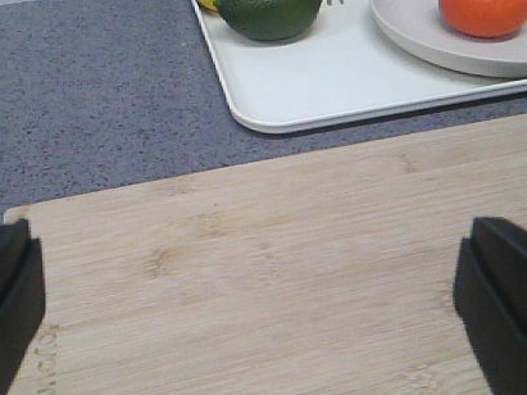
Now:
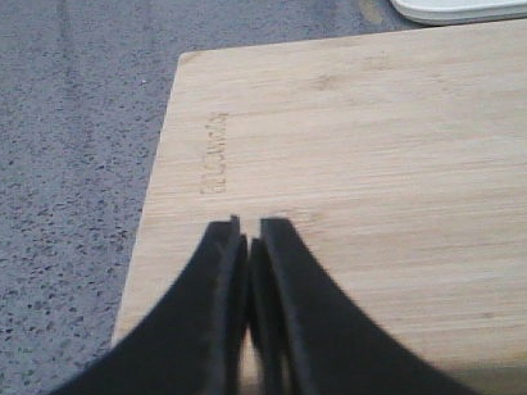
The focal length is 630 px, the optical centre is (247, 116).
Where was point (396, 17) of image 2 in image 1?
[232, 122]
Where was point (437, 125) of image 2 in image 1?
[265, 333]
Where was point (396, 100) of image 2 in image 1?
[228, 292]
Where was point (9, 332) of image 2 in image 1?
out of view
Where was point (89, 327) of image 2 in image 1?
out of view
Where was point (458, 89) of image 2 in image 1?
[284, 270]
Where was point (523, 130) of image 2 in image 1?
[339, 338]
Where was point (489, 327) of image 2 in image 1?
out of view
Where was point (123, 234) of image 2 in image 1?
out of view
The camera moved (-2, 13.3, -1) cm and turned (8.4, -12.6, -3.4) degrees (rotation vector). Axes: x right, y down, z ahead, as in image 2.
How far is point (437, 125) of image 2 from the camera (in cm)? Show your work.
Match in image 1: (265, 333)
Lens distortion: small
Corrected for the turn = (265, 333) rotated by (-8.4, 12.6, 3.4) degrees = (396, 457)
Parallax in y = 457 - 125 = 332 px
Pixels from centre = 457 - 116 = 341 px
Depth = (focal length * move down - pixels from centre * move ahead) / parallax = (630 * 13.3 - 341 * (-1)) / 332 = (8379 - (-341)) / 332 = 8720 / 332 = 26.3 cm
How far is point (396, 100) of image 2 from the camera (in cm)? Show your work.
Match in image 1: (228, 292)
Lens distortion: small
Corrected for the turn = (228, 292) rotated by (-8.4, 12.6, 3.4) degrees = (357, 403)
Parallax in y = 403 - 100 = 303 px
Pixels from centre = 403 - 116 = 287 px
Depth = (focal length * move down - pixels from centre * move ahead) / parallax = (630 * 13.3 - 287 * (-1)) / 303 = (8379 - (-287)) / 303 = 8666 / 303 = 28.6 cm
